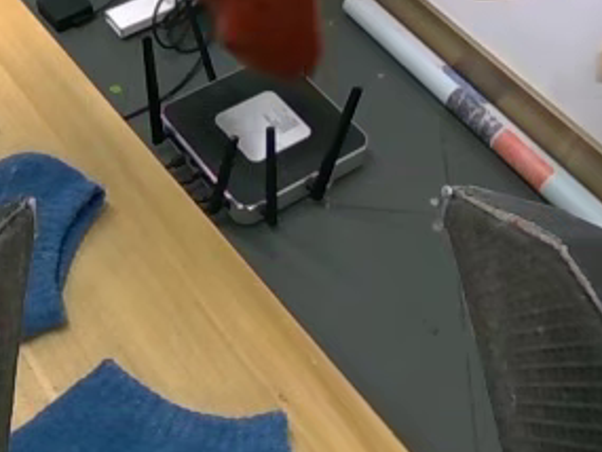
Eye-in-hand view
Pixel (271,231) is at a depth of 1197 mm.
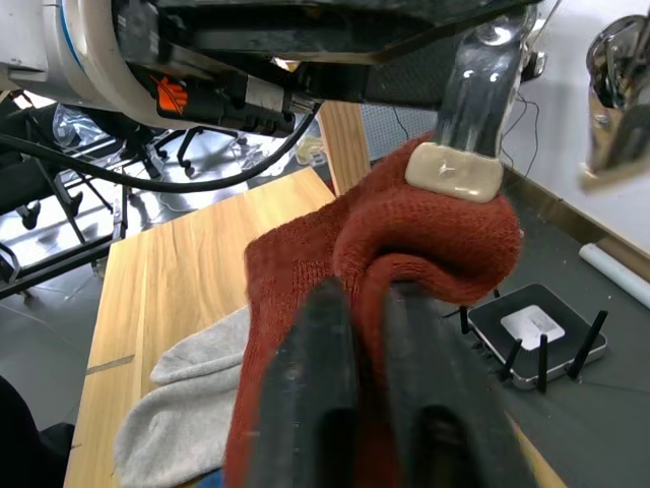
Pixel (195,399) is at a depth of 306 mm.
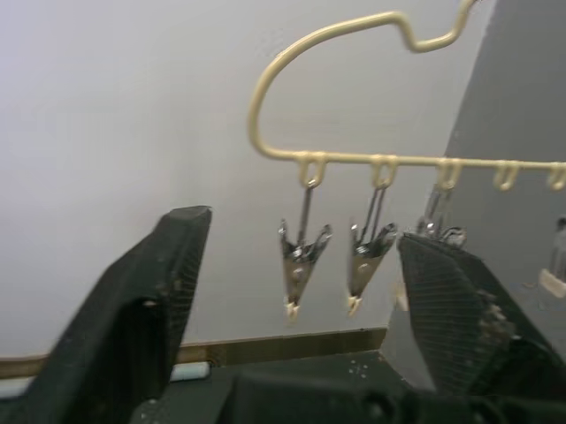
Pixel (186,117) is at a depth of 629 mm.
